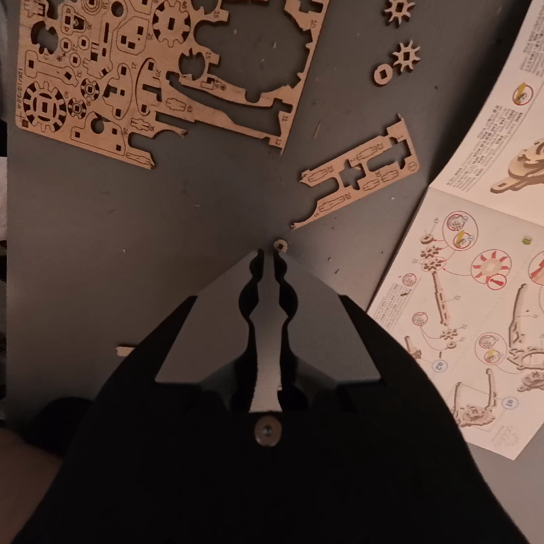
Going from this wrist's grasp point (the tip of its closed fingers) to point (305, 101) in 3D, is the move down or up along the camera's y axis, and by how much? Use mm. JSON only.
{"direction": "up", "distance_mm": 90}

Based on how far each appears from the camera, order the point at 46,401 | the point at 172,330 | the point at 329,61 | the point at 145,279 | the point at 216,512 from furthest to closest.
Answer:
1. the point at 46,401
2. the point at 145,279
3. the point at 329,61
4. the point at 172,330
5. the point at 216,512

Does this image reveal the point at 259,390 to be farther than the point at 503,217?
Yes

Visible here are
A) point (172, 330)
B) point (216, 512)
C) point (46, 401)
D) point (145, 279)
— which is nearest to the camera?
point (216, 512)

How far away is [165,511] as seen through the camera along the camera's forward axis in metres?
0.040

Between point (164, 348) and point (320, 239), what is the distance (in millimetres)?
114

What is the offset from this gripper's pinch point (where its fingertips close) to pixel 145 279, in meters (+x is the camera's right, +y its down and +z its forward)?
(-0.094, 0.019, 0.020)

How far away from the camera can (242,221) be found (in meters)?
0.156

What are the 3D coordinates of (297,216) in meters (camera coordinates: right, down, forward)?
(0.017, -0.037, 0.152)

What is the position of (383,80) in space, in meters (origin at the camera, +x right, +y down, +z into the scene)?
(0.063, -0.108, 0.129)

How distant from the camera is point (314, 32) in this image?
0.126 metres

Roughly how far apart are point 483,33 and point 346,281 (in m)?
0.151

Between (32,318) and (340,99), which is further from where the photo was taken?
(32,318)

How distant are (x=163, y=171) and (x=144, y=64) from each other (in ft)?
0.201

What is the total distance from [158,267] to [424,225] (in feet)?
0.600

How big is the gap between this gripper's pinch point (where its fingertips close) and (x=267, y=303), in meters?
0.039

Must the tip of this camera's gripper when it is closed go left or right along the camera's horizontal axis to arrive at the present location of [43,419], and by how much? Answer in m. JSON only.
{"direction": "left", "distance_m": 0.191}

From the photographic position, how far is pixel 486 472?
0.174 meters

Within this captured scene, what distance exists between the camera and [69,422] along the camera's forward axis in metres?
0.189

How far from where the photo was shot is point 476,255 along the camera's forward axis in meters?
0.143

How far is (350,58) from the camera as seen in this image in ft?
0.427

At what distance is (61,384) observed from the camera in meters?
0.201

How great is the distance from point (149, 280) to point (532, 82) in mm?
248

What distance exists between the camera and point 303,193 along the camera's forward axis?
148 mm

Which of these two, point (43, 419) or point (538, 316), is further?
point (43, 419)

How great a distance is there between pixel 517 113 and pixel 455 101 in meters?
0.030

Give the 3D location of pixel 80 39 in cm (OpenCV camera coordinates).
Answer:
(-11.8, -14.3, 14.1)
